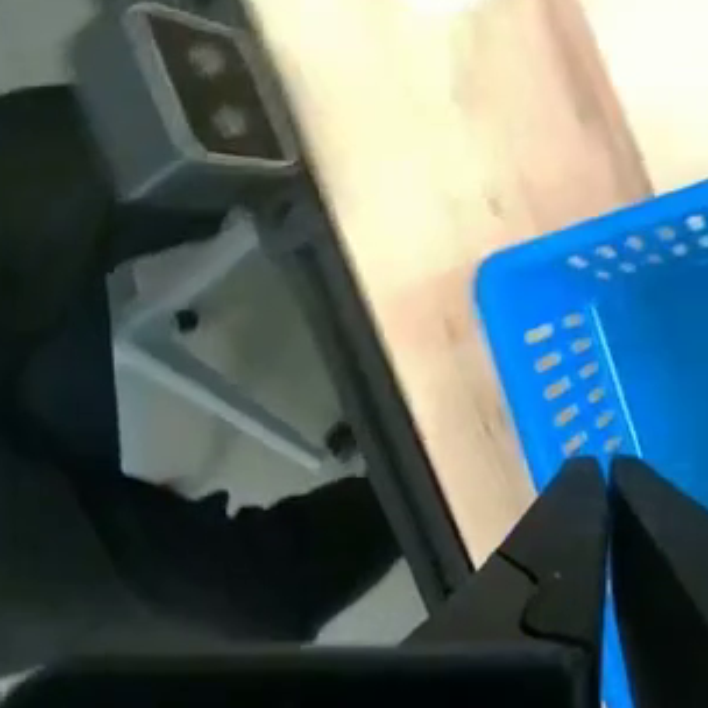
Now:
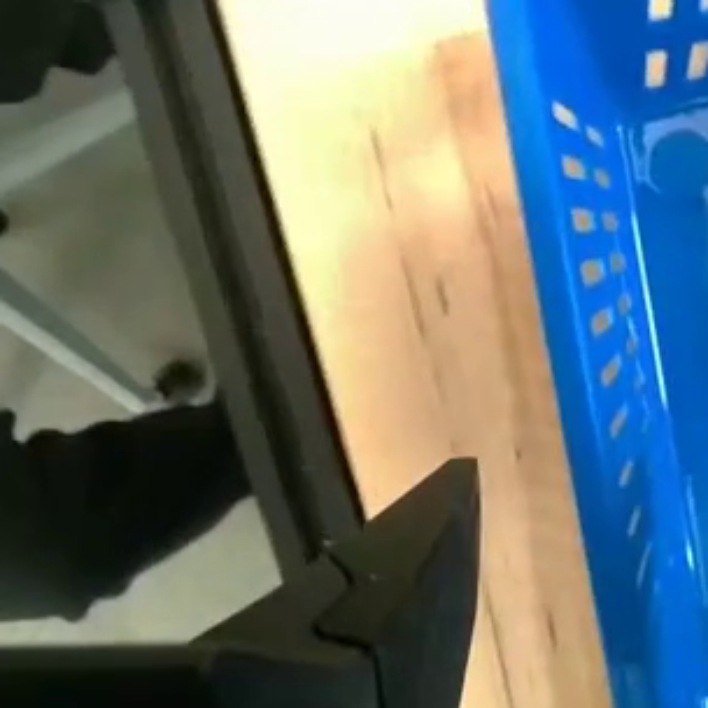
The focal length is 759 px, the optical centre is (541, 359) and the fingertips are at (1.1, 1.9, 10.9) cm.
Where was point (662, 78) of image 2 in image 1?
[609, 278]
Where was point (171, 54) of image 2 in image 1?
[323, 283]
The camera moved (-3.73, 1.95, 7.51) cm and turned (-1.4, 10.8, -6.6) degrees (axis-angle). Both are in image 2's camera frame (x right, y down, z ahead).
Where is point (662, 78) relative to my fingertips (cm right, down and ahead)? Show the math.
Same point in image 1: (609, 278)
Lens distortion: small
With the camera's turn undone = (609, 278) rotated by (1.4, -10.8, 6.6) degrees = (476, 259)
Disparity in x = 476 - 662 = -186 px
Pixels from centre = 476 - 541 = -65 px
Depth = (focal length * move right - pixels from centre * move ahead) / disparity = (759 * (-3.73) - (-65) * 7.51) / (-186) = (-2831.07 - (-488.15)) / (-186) = -2342.92 / (-186) = 12.6 cm
Right of the camera = (x - centre x) * depth / focal length = (662 - 541) * 12.6 / 759 = 2.0 cm
Down from the camera = (y - centre y) * depth / focal length = (78 - 359) * 12.6 / 759 = -4.7 cm
From the fingertips = (right, down, depth) - fingertips = (2.0, -4.7, 12.6) - (1.1, 1.9, 10.9) = (0.9, -6.6, 1.7) cm
Between the fingers? no
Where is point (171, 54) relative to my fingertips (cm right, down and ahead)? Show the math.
Same point in image 1: (323, 283)
Lens distortion: small
With the camera's turn undone = (323, 283) rotated by (1.4, -10.8, 6.6) degrees = (169, 222)
Disparity in y = 222 - 54 = 168 px
Pixels from centre = 222 - 359 = -137 px
Depth = (focal length * move down - pixels from centre * move ahead) / disparity = (759 * 1.95 - (-137) * 7.51) / 168 = (1480.05 - (-1028.87)) / 168 = 2508.92 / 168 = 14.9 cm
Right of the camera ~ -7.4 cm
Down from the camera ~ -6.1 cm
From the fingertips = (right, down, depth) - fingertips = (-7.4, -6.1, 14.9) - (1.1, 1.9, 10.9) = (-8.5, -8.0, 4.0) cm
Between the fingers? no
